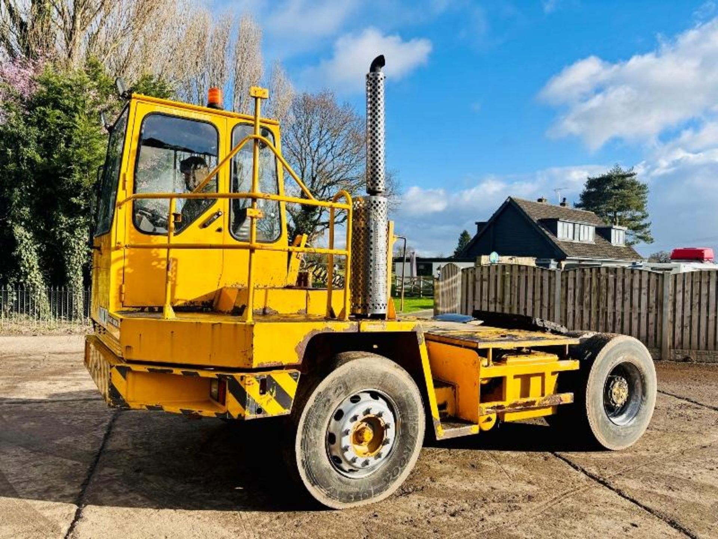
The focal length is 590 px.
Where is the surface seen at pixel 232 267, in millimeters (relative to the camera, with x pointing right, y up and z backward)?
(-1103, 18, -5105)

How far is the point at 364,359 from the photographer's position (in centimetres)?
410

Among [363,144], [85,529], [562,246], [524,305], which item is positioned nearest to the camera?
[85,529]

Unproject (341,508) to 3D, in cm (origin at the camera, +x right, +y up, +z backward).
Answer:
(-12, -165, -405)

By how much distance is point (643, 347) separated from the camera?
5.90 meters

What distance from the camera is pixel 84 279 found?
16.5 metres

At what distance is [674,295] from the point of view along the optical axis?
11438mm

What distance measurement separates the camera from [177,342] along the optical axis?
154 inches

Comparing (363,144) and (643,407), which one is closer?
(643,407)

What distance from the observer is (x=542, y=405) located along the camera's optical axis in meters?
5.25

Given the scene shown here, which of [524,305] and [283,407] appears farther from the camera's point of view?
[524,305]

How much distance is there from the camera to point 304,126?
29594 mm

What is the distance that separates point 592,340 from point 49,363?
29.6 feet

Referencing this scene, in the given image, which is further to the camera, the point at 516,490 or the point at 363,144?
the point at 363,144

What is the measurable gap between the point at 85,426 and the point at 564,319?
9951mm

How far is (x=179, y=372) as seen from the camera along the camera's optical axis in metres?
3.94

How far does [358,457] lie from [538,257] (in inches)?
1352

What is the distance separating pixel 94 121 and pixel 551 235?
2788 centimetres

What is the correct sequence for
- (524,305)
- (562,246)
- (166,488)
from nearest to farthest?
(166,488) < (524,305) < (562,246)

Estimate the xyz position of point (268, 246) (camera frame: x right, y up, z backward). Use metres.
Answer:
(-0.69, 0.18, -4.47)

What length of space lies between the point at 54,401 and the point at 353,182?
923 inches

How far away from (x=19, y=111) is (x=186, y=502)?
15153 mm

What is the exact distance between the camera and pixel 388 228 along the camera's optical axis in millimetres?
4414
